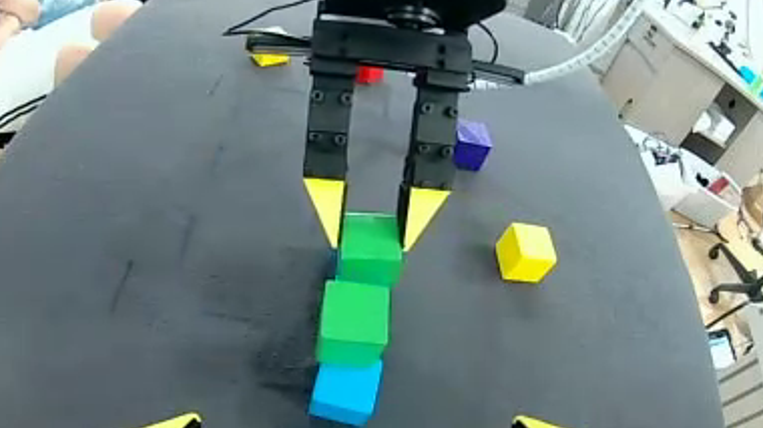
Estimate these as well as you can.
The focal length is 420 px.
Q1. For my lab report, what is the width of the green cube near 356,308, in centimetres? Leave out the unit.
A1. 3.1

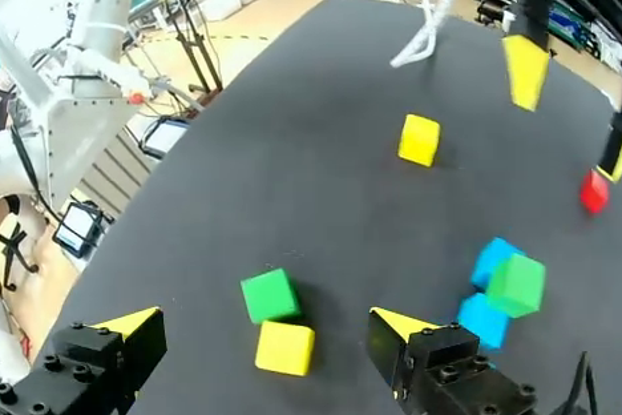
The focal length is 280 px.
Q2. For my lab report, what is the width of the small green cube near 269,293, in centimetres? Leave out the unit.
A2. 3.1

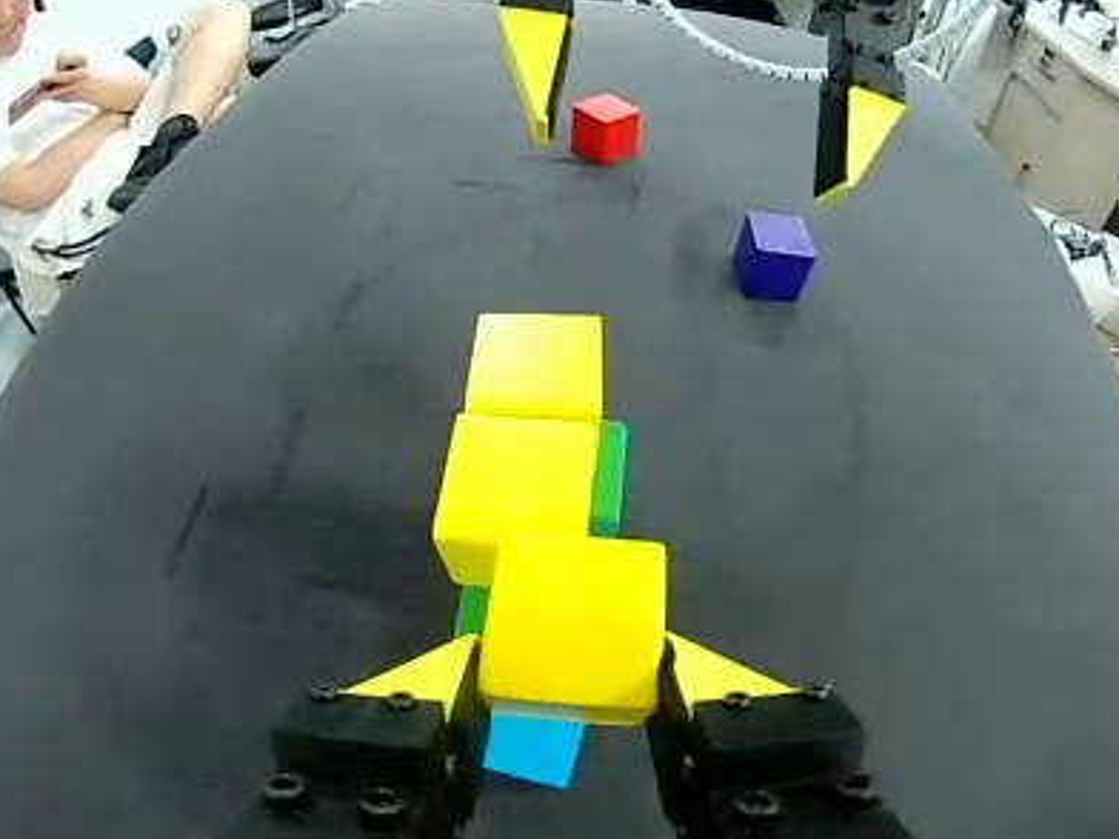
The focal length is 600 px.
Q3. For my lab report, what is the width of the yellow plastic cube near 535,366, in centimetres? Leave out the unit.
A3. 3.0

